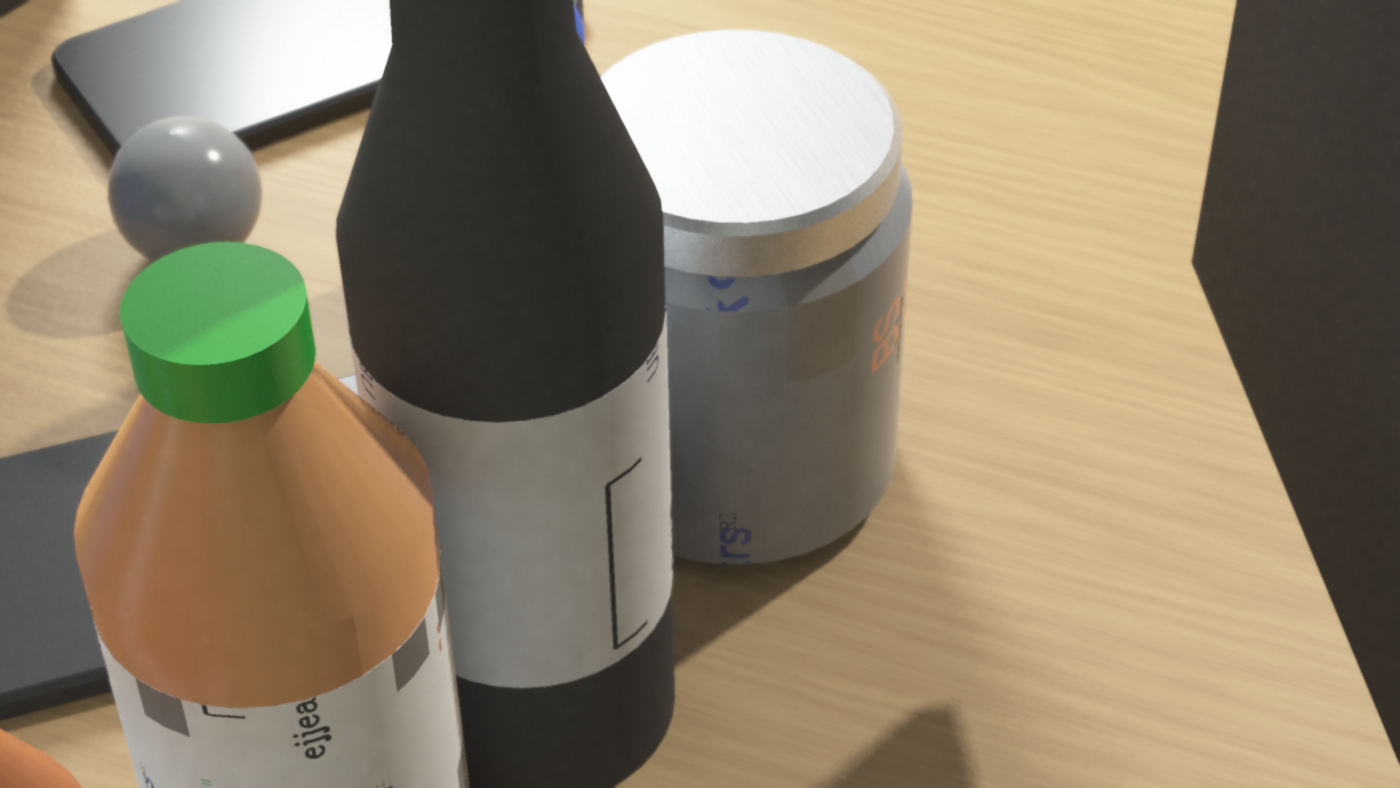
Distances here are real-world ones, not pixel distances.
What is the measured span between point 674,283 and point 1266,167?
123 mm

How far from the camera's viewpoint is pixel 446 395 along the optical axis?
44.0cm

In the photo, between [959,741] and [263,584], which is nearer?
[263,584]

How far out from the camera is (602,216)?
0.43 metres

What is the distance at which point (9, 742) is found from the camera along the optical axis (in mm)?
382

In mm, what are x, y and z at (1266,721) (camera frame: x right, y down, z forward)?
(124, 72, 537)

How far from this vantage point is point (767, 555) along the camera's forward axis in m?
0.56

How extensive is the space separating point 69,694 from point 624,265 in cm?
18.7

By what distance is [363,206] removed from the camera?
1.413 feet

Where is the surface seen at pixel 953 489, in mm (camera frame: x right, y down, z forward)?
(61, 23, 589)

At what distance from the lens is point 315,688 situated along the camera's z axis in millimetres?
419

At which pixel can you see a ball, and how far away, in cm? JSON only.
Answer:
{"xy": [183, 187], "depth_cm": 62.2}

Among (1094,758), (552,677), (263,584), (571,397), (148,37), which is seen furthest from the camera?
(148,37)

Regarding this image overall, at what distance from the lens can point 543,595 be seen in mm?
475

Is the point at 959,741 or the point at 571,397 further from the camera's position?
the point at 959,741

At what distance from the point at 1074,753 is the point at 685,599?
96mm

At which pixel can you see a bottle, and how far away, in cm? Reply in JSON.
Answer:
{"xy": [263, 550], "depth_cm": 40.4}

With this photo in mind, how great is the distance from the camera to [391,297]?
0.43 m

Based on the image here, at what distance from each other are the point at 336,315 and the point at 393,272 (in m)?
0.21
